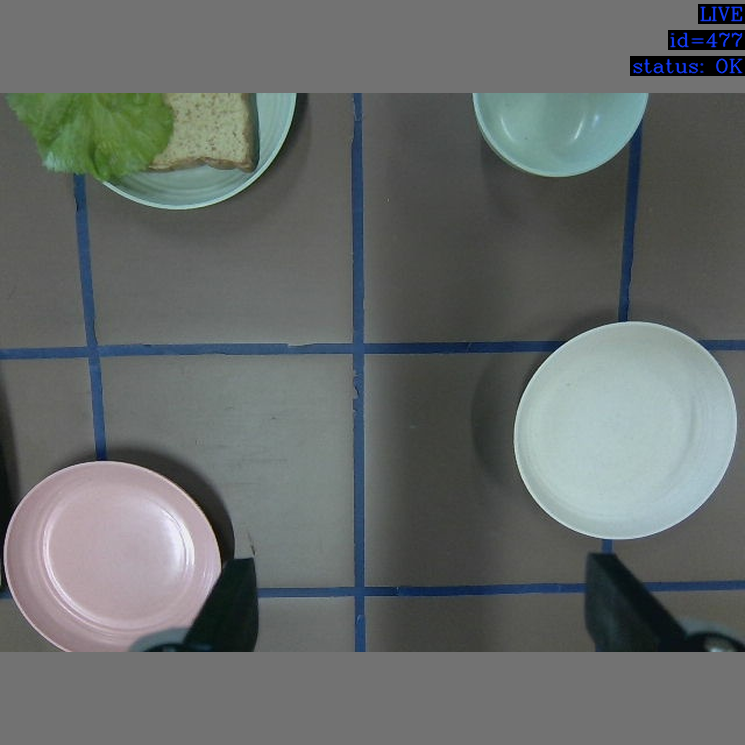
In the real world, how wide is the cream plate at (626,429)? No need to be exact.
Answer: It measures about 20 cm.
